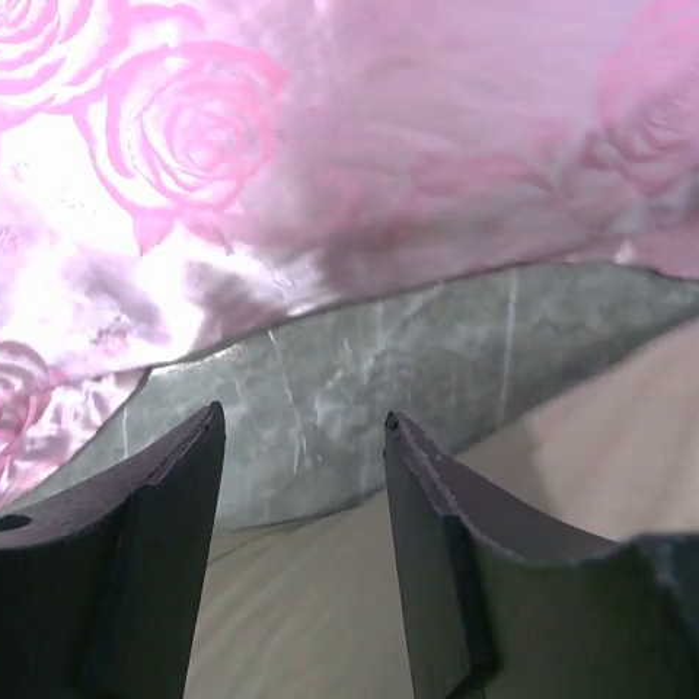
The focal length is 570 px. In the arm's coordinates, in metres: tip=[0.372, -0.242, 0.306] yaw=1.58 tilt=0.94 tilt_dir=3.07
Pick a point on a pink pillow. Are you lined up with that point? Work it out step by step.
Pink pillow: at (200, 175)
Where the gripper would land if lowered vertically: (283, 396)
Error right in the image ≈ -0.048 m
Error up in the image ≈ 0.118 m
Image right, in the arm's axes = (cos(yaw), sin(yaw)) = (cos(1.58), sin(1.58)) = (-0.009, 1.000)
Image up, in the arm's axes = (-sin(yaw), cos(yaw)) = (-1.000, -0.009)
Move = error right × image right + error up × image up = -0.048 × (-0.009, 1.000) + 0.118 × (-1.000, -0.009) = (-0.118, -0.049) m
Target = tip + move = (0.372, -0.242) + (-0.118, -0.049) = (0.254, -0.291) m
Length of the move = √((-0.118)² + (-0.049)²) = 0.128 m
Lined up (within 0.02 m)? 0.128 ≥ 0.02, so no
